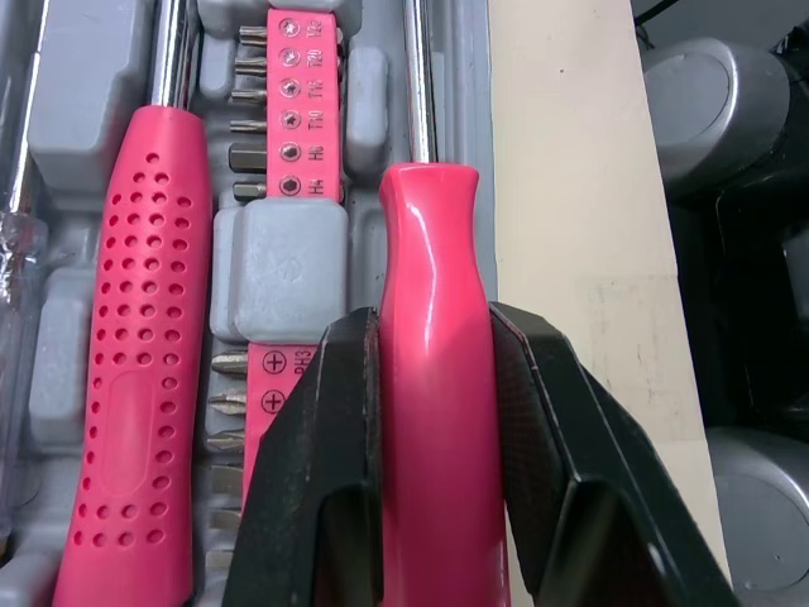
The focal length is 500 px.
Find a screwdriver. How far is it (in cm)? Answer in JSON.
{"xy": [429, 228], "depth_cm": 9.1}
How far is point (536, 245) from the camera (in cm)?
12.8
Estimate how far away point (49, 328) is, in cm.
9.9
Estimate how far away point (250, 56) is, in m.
0.113
